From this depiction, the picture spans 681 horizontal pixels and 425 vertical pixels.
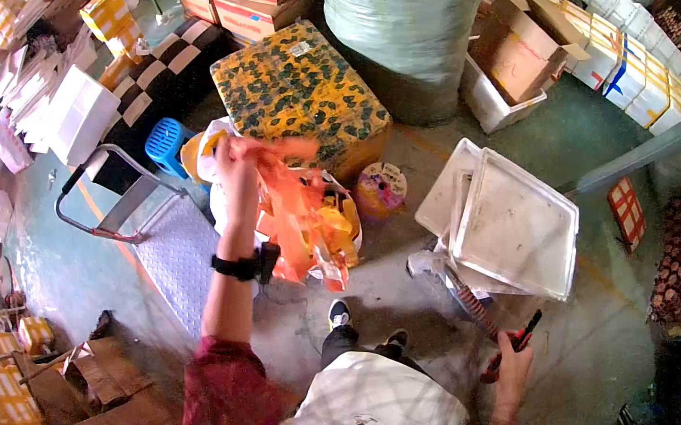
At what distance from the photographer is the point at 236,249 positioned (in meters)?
0.404

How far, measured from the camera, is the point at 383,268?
4.732 feet

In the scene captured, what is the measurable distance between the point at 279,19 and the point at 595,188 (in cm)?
206.4

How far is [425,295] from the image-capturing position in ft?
4.420

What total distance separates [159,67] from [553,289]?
221.2 cm

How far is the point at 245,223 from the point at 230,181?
0.213 ft

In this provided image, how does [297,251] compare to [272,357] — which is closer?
[297,251]

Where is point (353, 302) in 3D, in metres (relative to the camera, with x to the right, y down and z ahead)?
(0.065, 0.483, 1.501)

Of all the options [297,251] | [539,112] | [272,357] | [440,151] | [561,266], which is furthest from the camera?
[539,112]

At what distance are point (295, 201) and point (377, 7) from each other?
891 millimetres

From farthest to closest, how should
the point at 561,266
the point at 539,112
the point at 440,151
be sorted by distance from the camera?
the point at 539,112, the point at 440,151, the point at 561,266

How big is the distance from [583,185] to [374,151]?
50.37 inches

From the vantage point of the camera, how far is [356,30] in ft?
3.594

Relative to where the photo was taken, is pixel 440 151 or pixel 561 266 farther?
pixel 440 151

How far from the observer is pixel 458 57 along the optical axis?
121.9 centimetres

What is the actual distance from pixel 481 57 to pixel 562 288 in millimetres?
1458

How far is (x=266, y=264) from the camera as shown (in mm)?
450

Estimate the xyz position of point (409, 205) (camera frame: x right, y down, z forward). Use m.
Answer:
(0.326, -0.031, 1.355)

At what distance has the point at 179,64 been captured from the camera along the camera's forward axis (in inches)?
52.04

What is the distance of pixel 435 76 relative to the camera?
128.0 cm

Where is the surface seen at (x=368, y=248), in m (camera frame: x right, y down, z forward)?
(0.140, 0.181, 1.447)

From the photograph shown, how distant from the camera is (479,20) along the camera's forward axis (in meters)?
1.387
